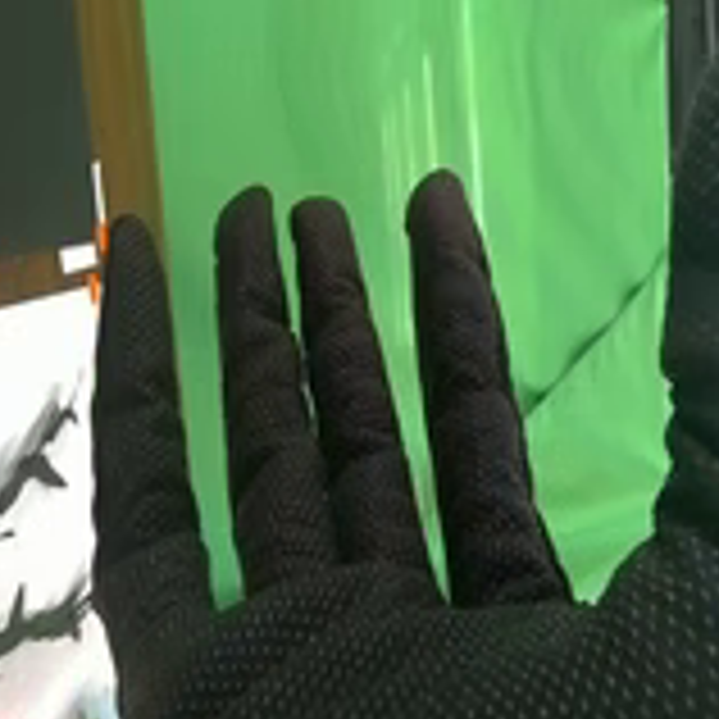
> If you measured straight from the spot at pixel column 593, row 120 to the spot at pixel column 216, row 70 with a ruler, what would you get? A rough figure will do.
About 967 mm apart.
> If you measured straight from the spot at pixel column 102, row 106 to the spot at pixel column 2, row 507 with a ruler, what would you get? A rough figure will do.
About 194 mm apart.
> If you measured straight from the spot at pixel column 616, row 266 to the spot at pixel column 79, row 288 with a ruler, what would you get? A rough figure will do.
About 1393 mm apart.
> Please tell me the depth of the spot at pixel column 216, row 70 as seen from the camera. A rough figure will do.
I'd say 1167 mm.
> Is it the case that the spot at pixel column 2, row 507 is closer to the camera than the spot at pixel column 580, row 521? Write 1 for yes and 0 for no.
1
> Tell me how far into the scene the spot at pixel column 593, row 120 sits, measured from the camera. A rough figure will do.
It's about 1337 mm away.
